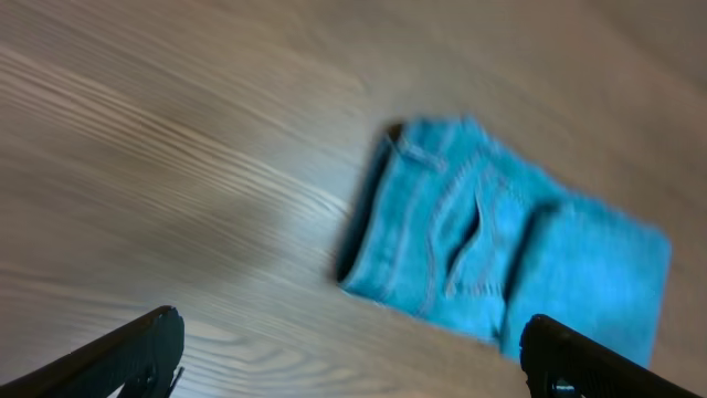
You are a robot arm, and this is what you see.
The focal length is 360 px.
**What direction, left or right, puts the gripper in line with the jeans at pixel (479, 249)? Format: JSON**
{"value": "right"}

**I want to know how far the jeans at pixel (479, 249) is from the camera. (Unit: cm) Format: JSON**
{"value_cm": 38.8}

